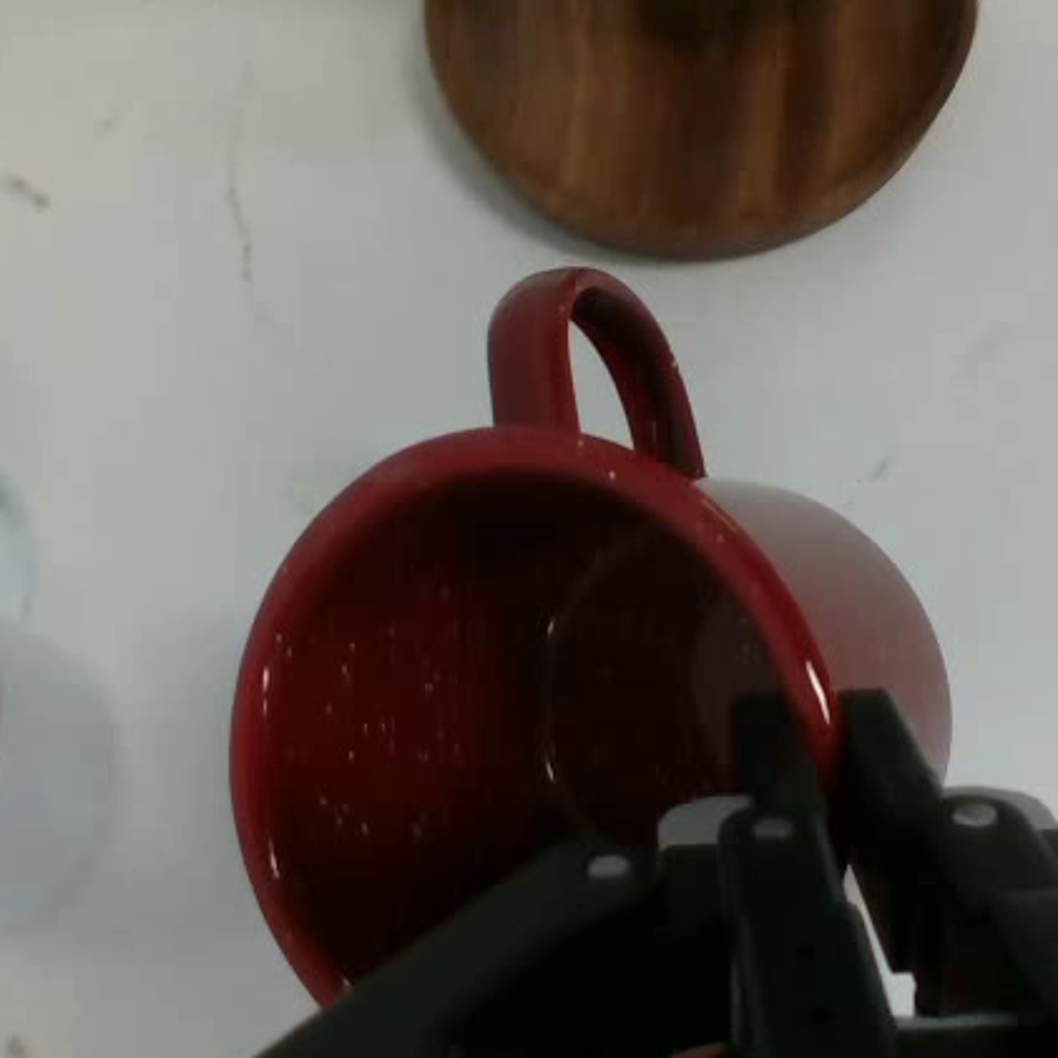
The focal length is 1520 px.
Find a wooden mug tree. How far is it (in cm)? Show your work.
Pixel: (667, 126)
Endpoints: (463, 128), (926, 128)
Span in pixels = 926 − 463 = 463 px
Physical span ≈ 11.6 cm
Depth = focal length × physical span / span in pixels = 1520 × 11.6 / 463 = 38.1 cm
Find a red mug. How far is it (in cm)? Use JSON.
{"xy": [506, 647], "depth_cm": 26.0}
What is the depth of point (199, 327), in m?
0.39
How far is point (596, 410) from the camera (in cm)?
38.0
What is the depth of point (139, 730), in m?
0.36
